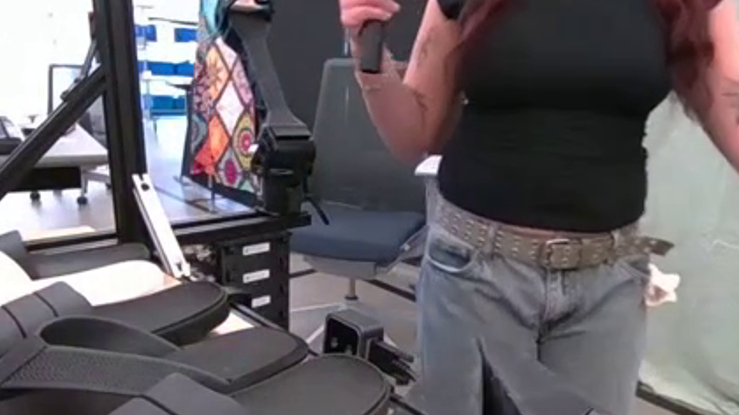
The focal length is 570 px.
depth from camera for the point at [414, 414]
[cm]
7.0 cm or so.
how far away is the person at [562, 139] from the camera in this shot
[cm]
The camera is 67.8 cm from the person at [562, 139].
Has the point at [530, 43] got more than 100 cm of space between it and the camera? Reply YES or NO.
NO.
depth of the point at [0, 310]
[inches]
Its depth is about 17.3 in.
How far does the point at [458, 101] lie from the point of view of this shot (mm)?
Its depth is about 744 mm.
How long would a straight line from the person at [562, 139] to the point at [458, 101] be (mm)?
Around 145 mm, point to point.
